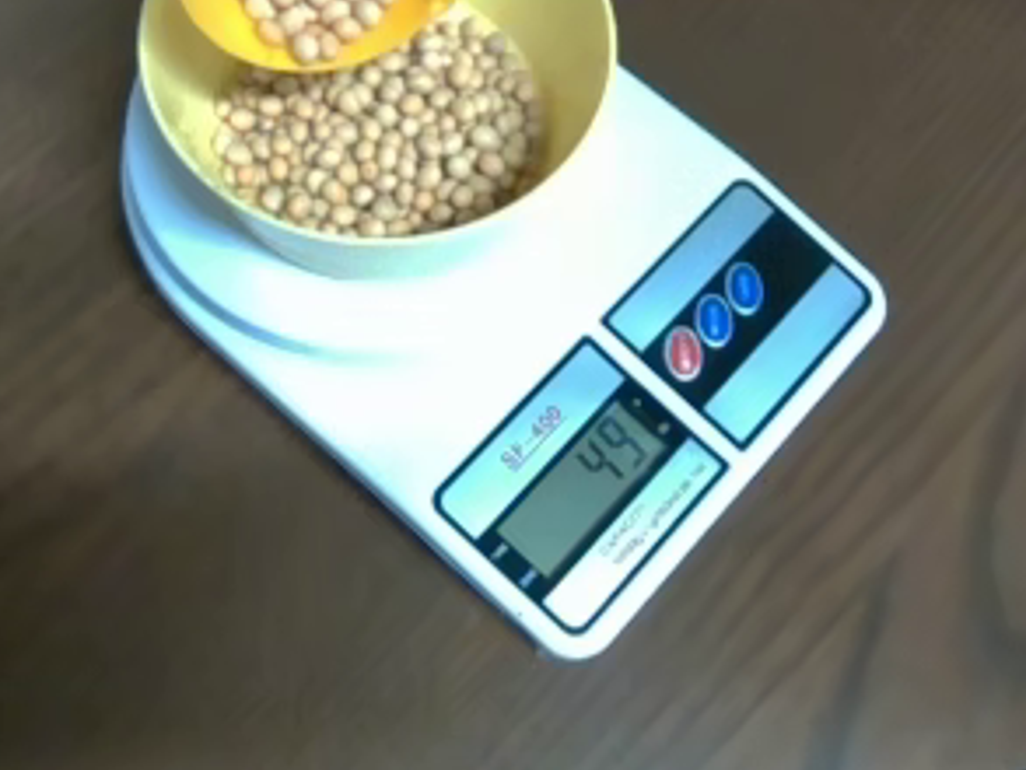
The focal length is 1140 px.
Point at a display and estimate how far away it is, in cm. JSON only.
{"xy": [583, 488], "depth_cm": 31.4}
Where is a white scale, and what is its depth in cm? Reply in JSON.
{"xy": [562, 390], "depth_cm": 32.0}
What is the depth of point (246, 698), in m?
0.31
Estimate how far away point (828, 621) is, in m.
0.32
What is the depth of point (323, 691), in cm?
31.1
